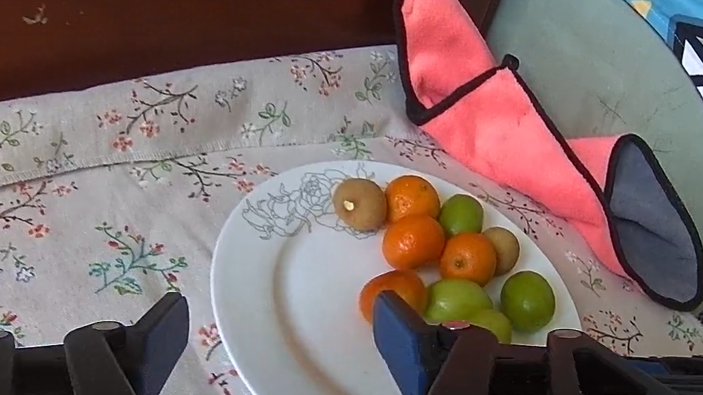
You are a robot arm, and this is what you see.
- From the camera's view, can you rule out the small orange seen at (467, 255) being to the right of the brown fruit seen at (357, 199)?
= no
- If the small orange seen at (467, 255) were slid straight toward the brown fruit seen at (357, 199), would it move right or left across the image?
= left
